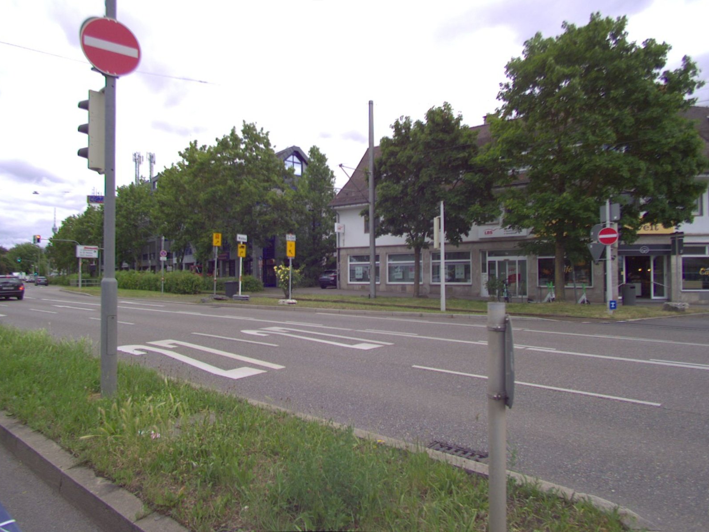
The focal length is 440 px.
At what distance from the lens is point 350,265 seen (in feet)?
110

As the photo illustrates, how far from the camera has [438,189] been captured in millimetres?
20998

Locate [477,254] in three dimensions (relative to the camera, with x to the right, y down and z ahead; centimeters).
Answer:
(767, -68, 2843)

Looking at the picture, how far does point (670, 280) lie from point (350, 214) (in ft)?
64.7

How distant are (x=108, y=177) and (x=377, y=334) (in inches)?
303

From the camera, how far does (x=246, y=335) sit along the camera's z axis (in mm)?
10307

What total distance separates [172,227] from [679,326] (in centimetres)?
4471

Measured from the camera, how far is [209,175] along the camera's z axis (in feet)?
121

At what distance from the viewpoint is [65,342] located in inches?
355

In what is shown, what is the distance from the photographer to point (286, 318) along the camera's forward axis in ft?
48.2

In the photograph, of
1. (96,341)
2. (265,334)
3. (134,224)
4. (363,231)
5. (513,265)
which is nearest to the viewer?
(96,341)

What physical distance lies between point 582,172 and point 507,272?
45.5 feet

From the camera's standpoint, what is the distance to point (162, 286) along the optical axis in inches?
1264

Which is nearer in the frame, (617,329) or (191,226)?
(617,329)

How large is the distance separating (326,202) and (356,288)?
10819 millimetres

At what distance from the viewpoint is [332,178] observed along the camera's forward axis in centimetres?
4316

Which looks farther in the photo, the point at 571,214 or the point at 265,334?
the point at 571,214

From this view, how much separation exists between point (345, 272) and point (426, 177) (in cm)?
1413

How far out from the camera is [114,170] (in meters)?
4.55

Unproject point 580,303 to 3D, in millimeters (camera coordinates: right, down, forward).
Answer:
(10110, 1650, 20764)

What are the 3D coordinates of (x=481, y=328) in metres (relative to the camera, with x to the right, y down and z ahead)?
(3.40, 1.64, 12.20)

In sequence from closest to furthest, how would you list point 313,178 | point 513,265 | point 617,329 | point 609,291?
point 617,329 < point 609,291 < point 513,265 < point 313,178

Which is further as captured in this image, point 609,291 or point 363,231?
point 363,231
